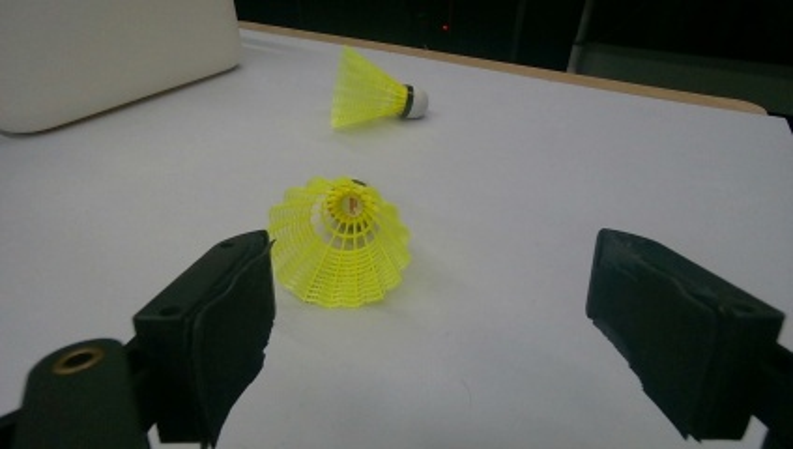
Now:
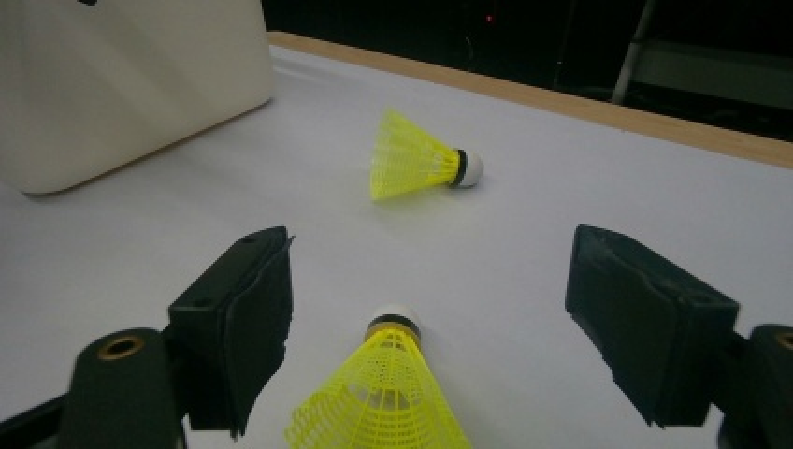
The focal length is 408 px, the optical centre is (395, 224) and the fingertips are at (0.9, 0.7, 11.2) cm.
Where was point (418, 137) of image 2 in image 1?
[371, 69]
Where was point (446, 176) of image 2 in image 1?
[396, 107]
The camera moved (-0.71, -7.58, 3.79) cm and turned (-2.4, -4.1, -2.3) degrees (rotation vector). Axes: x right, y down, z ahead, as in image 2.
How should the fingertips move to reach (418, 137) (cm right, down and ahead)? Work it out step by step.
Match in image 1: (371, 69)
Lens distortion: small
With the camera's turn undone = (371, 69) rotated by (2.4, 4.1, 2.3) degrees = (407, 49)
Disparity in y = 49 − 137 = -88 px
Pixels from centre = 49 − 224 = -175 px
Depth = (focal length × move down − pixels from centre × move ahead) / disparity = (408 × (-7.58) − (-175) × 3.79) / (-88) = (-3092.64 − (-663.25)) / (-88) = -2429.39 / (-88) = 27.6 cm
Right of the camera = (x − centre x) × depth / focal length = (418 − 395) × 27.6 / 408 = 1.6 cm
Down from the camera = (y − centre y) × depth / focal length = (137 − 224) × 27.6 / 408 = -5.9 cm
Offset = (right, down, depth) − fingertips = (1.6, -5.9, 27.6) − (0.9, 0.7, 11.2) = (0.7, -6.6, 16.4) cm
Is that point where the fingertips would close? no
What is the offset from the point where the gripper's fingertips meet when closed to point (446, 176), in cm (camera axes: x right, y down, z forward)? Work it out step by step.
Match in image 1: (396, 107)
Lens distortion: small
With the camera's turn undone = (396, 107) rotated by (2.4, 4.1, 2.3) degrees = (431, 89)
Disparity in y = 89 − 176 = -87 px
Pixels from centre = 89 − 224 = -135 px
Depth = (focal length × move down − pixels from centre × move ahead) / disparity = (408 × (-7.58) − (-135) × 3.79) / (-87) = (-3092.64 − (-511.65)) / (-87) = -2580.99 / (-87) = 29.7 cm
Right of the camera = (x − centre x) × depth / focal length = (446 − 395) × 29.7 / 408 = 3.7 cm
Down from the camera = (y − centre y) × depth / focal length = (176 − 224) × 29.7 / 408 = -3.5 cm
Offset = (right, down, depth) − fingertips = (3.7, -3.5, 29.7) − (0.9, 0.7, 11.2) = (2.8, -4.2, 18.5) cm
Is that point where the fingertips would close? no
